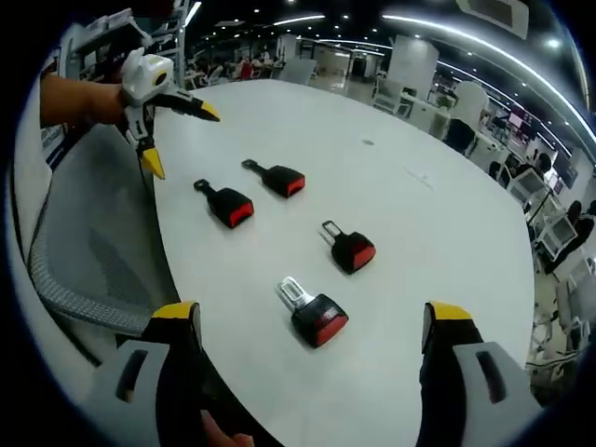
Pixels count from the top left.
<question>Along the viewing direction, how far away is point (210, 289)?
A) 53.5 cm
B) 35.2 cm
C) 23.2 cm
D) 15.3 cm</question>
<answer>C</answer>
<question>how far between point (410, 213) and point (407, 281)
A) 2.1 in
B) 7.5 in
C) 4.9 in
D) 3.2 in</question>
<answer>B</answer>
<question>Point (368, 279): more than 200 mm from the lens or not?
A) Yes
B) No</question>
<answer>A</answer>
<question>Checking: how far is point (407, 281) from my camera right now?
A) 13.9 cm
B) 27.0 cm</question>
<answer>B</answer>
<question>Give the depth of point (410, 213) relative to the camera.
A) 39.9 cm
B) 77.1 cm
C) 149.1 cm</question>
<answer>A</answer>
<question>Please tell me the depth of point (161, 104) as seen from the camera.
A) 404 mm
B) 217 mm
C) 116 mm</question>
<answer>B</answer>
